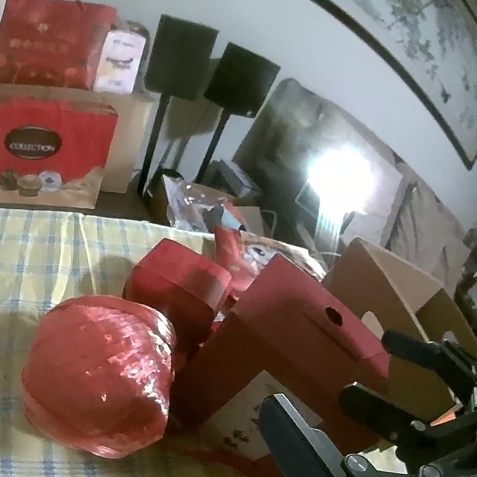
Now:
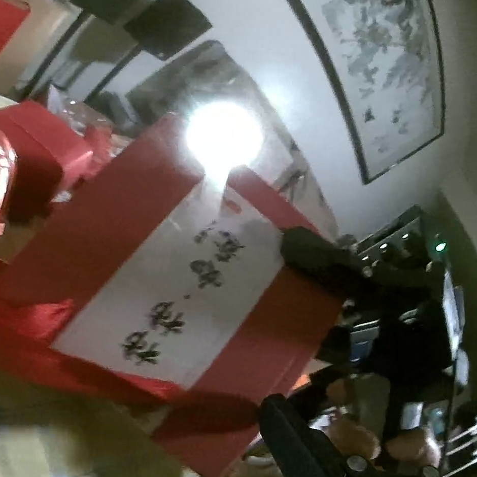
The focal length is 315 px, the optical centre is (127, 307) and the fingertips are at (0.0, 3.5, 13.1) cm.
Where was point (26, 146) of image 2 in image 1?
[175, 296]
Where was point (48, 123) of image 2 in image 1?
[188, 265]
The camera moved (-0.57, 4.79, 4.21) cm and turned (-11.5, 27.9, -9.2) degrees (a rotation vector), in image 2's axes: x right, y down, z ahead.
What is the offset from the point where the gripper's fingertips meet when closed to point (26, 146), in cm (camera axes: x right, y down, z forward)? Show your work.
Match in image 1: (175, 296)
Lens distortion: too large to triangulate
Depth by eye ≈ 18.3 cm
Right of the camera ≈ -6.8 cm
Down from the camera ≈ -10.7 cm
Offset = (right, down, depth) - fingertips = (-6.8, -10.7, 18.3) - (0.0, 3.5, 13.1) = (-6.8, -14.2, 5.2) cm
Is that point where the fingertips would close? no
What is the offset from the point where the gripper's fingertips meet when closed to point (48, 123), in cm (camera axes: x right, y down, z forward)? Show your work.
Match in image 1: (188, 265)
Lens distortion: too large to triangulate
Depth by eye ≈ 20.9 cm
Right of the camera ≈ -6.1 cm
Down from the camera ≈ -14.2 cm
Offset = (right, down, depth) - fingertips = (-6.1, -14.2, 20.9) - (0.0, 3.5, 13.1) = (-6.1, -17.7, 7.8) cm
Is that point where the fingertips would close? no
